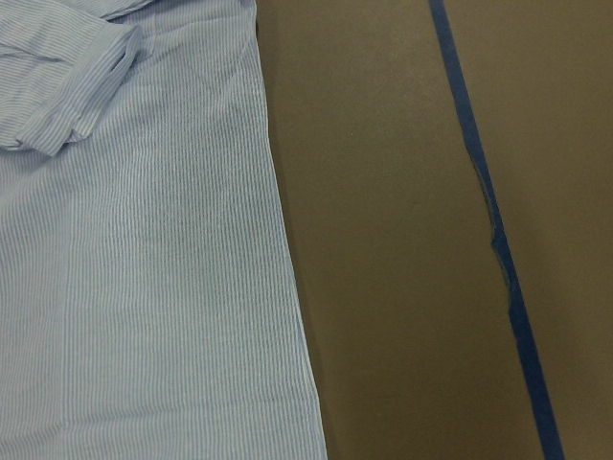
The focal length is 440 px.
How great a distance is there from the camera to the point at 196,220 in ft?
0.971

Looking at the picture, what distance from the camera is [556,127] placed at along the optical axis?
273 millimetres

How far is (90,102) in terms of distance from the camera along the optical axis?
0.323 metres

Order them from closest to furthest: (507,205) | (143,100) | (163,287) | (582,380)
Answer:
1. (582,380)
2. (507,205)
3. (163,287)
4. (143,100)

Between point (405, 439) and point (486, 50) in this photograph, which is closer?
point (405, 439)

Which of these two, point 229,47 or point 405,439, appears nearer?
point 405,439

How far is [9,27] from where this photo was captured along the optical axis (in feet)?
1.211

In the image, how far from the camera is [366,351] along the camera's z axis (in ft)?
0.847

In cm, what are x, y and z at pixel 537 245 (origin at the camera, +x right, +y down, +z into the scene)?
(13.4, 1.0, 25.7)

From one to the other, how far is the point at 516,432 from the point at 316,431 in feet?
0.352

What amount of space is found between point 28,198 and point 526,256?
331mm

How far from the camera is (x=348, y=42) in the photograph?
31.3cm

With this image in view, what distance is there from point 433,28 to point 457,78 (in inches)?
1.67

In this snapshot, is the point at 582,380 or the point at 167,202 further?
the point at 167,202

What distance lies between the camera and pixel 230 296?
27.9 cm

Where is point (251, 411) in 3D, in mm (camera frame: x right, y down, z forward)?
(-33, 107, 259)

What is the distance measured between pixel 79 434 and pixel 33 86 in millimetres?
261

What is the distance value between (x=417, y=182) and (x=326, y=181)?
0.058m

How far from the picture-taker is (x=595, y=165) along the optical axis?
263 millimetres

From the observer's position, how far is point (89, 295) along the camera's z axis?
29.5 cm

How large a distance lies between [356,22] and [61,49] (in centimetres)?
23.5

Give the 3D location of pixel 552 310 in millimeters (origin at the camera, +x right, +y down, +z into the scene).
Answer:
(136, 45, 247)

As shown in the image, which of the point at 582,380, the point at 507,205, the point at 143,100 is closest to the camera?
the point at 582,380
